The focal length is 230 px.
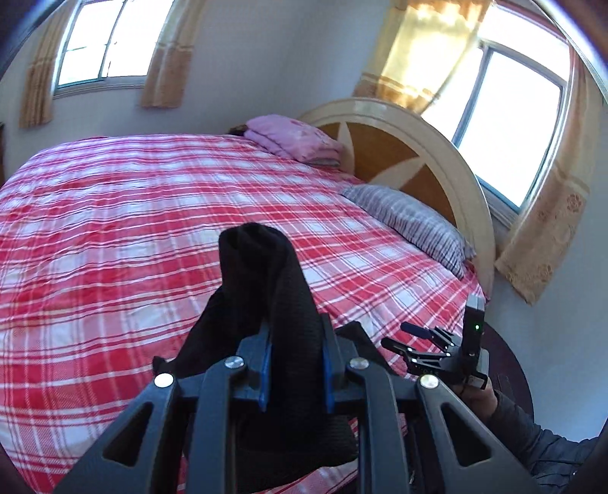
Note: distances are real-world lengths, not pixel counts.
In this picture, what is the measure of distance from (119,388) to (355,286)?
0.439 metres

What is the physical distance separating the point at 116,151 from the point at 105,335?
2.692 feet

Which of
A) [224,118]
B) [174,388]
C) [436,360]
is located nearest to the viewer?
[174,388]

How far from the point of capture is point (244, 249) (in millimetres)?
132

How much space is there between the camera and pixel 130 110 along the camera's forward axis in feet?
3.901

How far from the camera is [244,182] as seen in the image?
693 mm

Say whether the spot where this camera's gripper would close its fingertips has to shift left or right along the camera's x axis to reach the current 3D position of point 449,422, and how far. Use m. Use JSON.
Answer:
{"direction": "right", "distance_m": 0.050}

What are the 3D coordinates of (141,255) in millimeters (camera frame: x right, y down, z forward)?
(-272, -8, 342)

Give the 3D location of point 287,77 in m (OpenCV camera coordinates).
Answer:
(-0.087, -1.670, 1.652)

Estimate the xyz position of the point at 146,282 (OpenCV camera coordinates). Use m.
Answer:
(-0.234, 0.035, 0.306)

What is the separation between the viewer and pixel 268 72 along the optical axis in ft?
5.133

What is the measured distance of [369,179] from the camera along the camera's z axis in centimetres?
123.5

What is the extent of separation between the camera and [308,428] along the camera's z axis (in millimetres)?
84

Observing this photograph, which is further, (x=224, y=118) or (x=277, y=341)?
(x=224, y=118)

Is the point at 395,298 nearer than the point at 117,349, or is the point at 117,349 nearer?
the point at 117,349

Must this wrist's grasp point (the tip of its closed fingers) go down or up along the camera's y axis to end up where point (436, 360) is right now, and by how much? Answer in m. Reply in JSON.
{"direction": "down", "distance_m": 0.110}

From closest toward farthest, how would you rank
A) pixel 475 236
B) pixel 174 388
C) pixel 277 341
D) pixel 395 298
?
pixel 174 388
pixel 277 341
pixel 395 298
pixel 475 236

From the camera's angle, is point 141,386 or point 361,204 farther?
point 361,204

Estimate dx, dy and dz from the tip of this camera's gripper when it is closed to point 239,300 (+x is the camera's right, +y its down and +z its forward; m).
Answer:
(-0.034, -0.010, 0.004)

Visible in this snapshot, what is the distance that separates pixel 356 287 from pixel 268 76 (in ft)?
6.828

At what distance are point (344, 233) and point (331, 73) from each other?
153.0 cm

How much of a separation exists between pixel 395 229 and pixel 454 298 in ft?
1.136

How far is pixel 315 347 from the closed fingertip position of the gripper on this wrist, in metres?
0.036

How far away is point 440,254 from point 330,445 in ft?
2.644

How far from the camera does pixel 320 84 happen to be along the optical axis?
146.7 centimetres

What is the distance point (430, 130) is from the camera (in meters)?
0.897

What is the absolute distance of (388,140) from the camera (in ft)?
3.544
